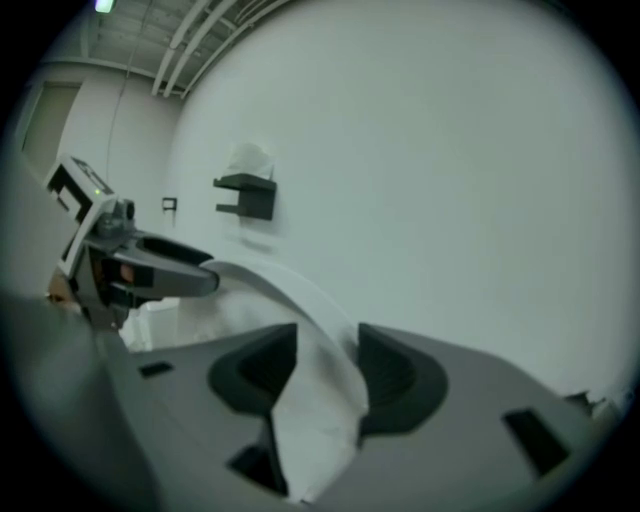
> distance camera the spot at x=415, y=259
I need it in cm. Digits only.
23.3
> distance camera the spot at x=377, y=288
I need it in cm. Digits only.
26.8
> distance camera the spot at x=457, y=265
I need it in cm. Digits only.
20.0
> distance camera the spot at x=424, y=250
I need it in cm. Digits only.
22.4
